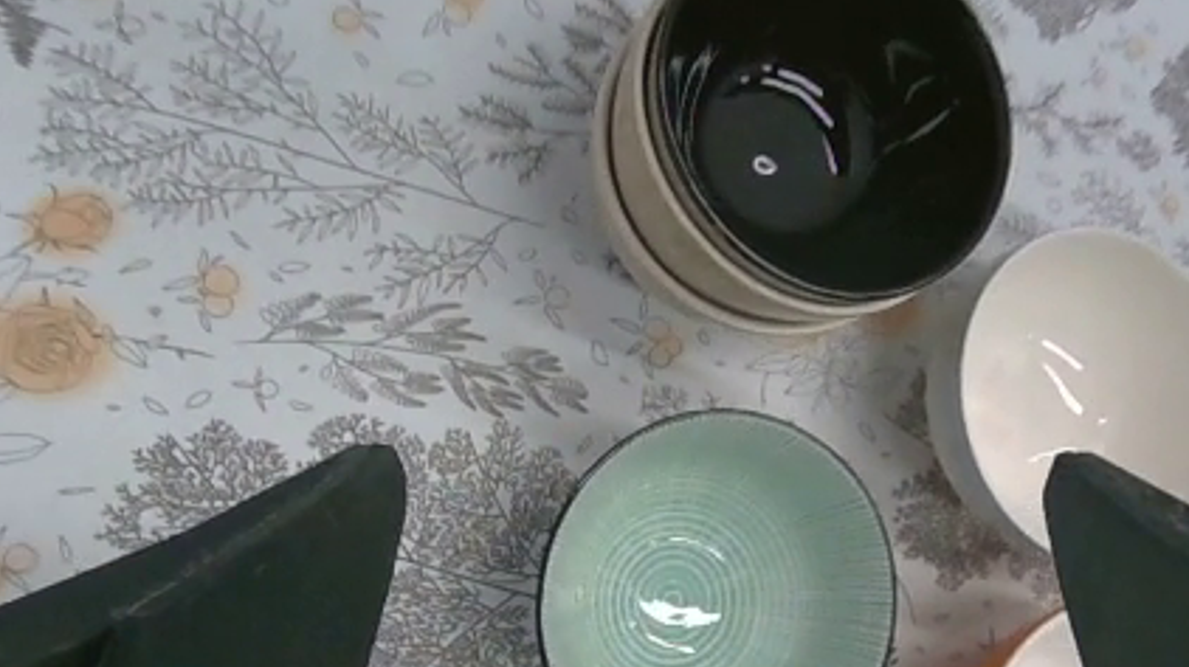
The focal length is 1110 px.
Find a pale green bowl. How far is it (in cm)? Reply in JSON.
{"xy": [719, 558], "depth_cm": 37.9}
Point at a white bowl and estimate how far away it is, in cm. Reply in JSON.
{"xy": [1088, 347], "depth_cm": 41.7}
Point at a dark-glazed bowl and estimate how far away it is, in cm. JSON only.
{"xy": [826, 105], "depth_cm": 35.3}
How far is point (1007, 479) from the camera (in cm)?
41.9
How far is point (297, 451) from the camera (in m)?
0.344
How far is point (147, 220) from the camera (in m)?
0.338
